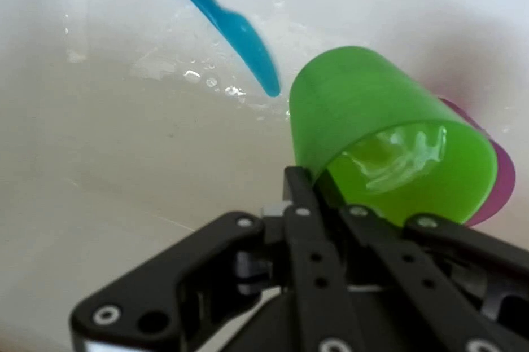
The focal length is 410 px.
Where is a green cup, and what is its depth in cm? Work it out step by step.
Position in the image: (350, 92)
Edge pixels: (295, 78), (478, 211)
Apparent size = √((478 − 295)² + (211 − 78)²) = 226 px
Real size ≈ 9.9 cm
Distance = focal length × real size ÷ apparent size = 410 × 9.9 ÷ 226 = 18.0 cm
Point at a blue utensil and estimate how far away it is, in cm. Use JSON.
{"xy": [226, 19], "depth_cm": 32.5}
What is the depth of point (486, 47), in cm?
29.6
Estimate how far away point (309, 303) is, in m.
0.081
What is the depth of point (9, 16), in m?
0.318
